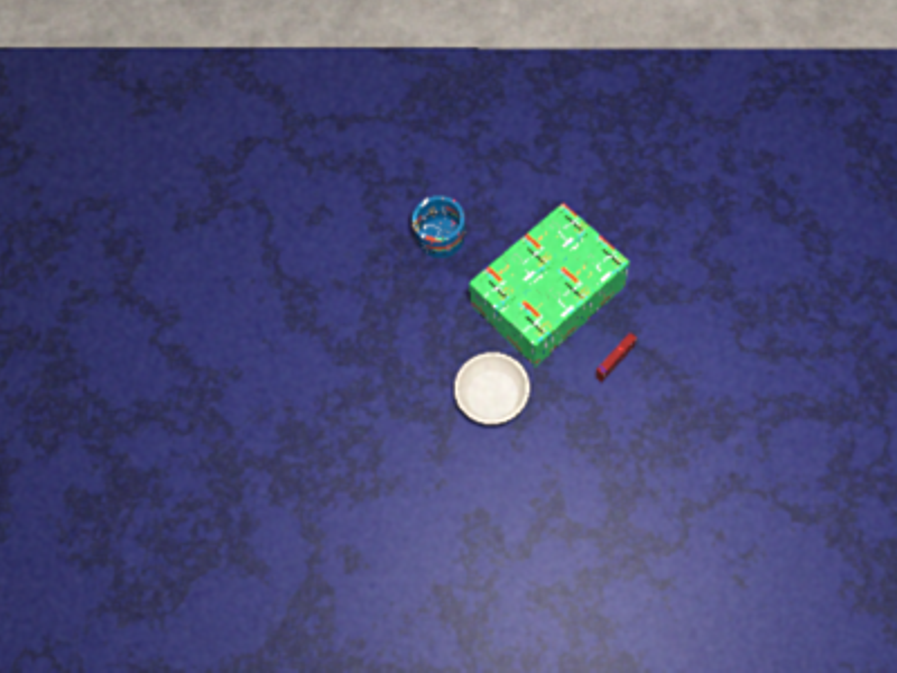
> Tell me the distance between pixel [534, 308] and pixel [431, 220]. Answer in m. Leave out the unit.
0.184
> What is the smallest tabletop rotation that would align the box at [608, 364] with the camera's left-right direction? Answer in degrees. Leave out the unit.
47
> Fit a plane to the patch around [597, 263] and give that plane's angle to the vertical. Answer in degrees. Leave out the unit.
90
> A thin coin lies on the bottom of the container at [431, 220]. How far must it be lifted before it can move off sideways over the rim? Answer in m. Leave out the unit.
0.039
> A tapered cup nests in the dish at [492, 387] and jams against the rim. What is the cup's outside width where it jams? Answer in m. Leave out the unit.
0.069
